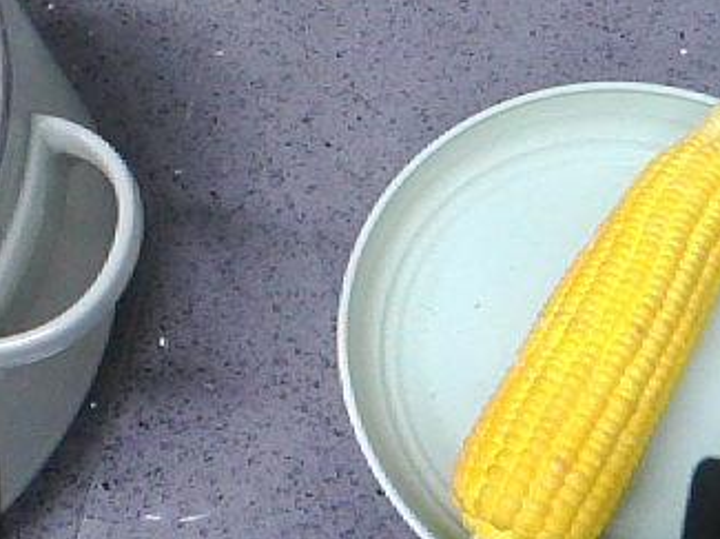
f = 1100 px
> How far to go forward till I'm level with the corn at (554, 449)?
19.2 centimetres forward.
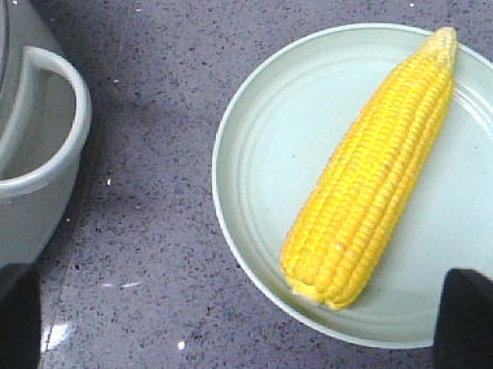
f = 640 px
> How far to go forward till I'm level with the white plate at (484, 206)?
24.5 centimetres forward.
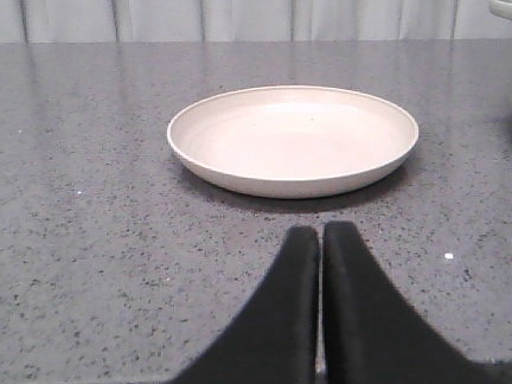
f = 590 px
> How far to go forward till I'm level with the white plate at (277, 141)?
34.3 centimetres forward.
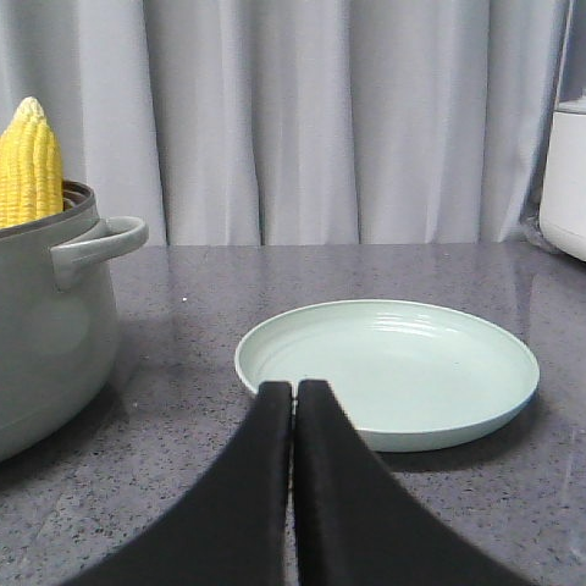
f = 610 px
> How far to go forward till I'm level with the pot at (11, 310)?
18.2 centimetres forward.
